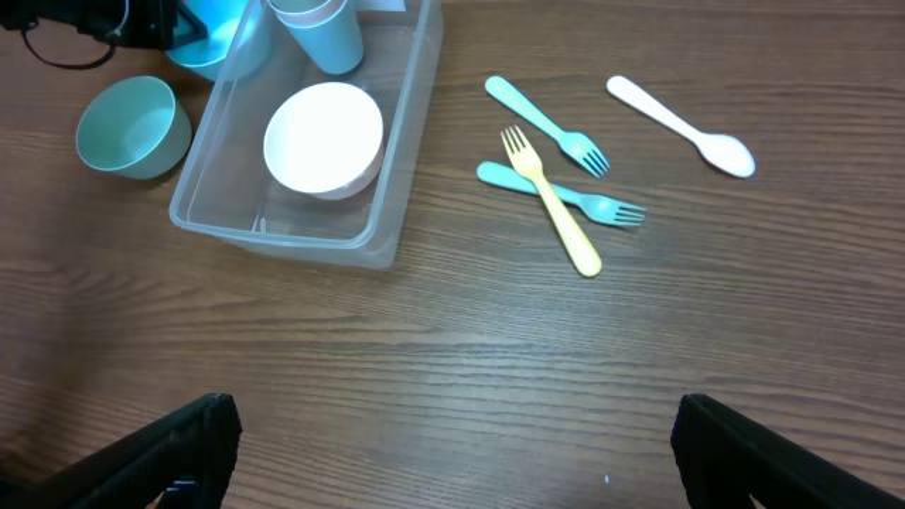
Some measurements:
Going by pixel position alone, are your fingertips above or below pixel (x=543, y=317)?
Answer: below
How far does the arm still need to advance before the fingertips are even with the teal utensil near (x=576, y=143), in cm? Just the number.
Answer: 37.0
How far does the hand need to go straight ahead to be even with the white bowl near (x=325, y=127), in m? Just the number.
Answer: 0.392
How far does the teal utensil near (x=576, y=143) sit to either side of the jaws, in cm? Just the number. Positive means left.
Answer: -11.9
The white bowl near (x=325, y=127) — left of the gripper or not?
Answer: yep
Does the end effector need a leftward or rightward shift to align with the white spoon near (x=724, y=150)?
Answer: right
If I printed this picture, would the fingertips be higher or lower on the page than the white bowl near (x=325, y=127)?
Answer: lower
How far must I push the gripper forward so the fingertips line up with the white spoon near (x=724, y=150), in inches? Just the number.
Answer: 13.5
